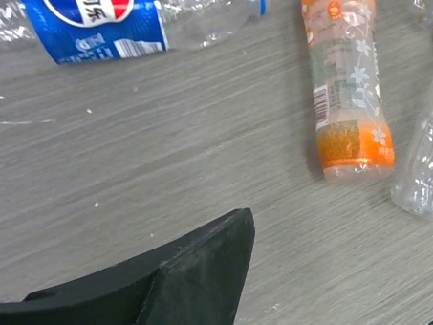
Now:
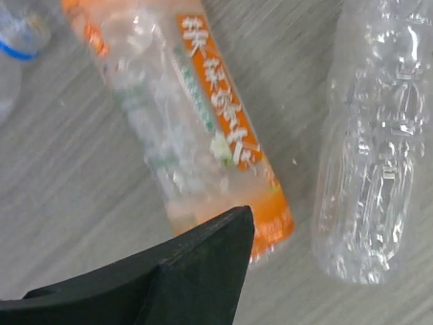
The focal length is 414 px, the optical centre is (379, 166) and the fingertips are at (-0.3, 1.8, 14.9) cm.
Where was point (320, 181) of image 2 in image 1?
[415, 140]
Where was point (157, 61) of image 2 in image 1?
[363, 32]
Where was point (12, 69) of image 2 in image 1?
[245, 16]
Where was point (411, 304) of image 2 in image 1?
out of view
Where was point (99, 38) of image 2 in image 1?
[338, 9]
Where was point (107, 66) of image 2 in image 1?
[334, 24]
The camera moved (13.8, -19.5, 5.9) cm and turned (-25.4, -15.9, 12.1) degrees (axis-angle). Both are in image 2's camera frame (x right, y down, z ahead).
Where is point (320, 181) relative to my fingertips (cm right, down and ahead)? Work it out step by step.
In image 1: (415, 140)
Lens distortion: small
Corrected for the turn = (415, 140) rotated by (25.4, 15.9, -12.1) degrees = (523, -96)
Parallax in y = -96 - 181 = -277 px
Pixels from centre = -96 - 166 = -262 px
Depth = (focal length * move down - pixels from centre * move ahead) / parallax = (414 * (-19.5) - (-262) * 5.9) / (-277) = (-8073 - (-1545.8)) / (-277) = -6527.2 / (-277) = 23.6 cm
Right of the camera = (x - centre x) * depth / focal length = (320 - 379) * 23.6 / 414 = -3.4 cm
Down from the camera = (y - centre y) * depth / focal length = (181 - 166) * 23.6 / 414 = 0.9 cm
From the fingertips = (right, down, depth) - fingertips = (-3.4, 0.9, 23.6) - (-0.3, 1.8, 14.9) = (-3.1, -0.9, 8.7) cm
Would closing now pinch that exact spot? no
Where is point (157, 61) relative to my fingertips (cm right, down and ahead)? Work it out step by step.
In image 1: (363, 32)
Lens distortion: small
Corrected for the turn = (363, 32) rotated by (25.4, 15.9, -12.1) degrees = (432, -235)
Parallax in y = -235 - 61 = -296 px
Pixels from centre = -235 - 166 = -401 px
Depth = (focal length * move down - pixels from centre * move ahead) / parallax = (414 * (-19.5) - (-401) * 5.9) / (-296) = (-8073 - (-2365.9)) / (-296) = -5707.1 / (-296) = 19.3 cm
Right of the camera ~ -10.5 cm
Down from the camera ~ -4.9 cm
From the fingertips = (right, down, depth) - fingertips = (-10.5, -4.9, 19.3) - (-0.3, 1.8, 14.9) = (-10.2, -6.7, 4.4) cm
Would closing now pinch that exact spot? no
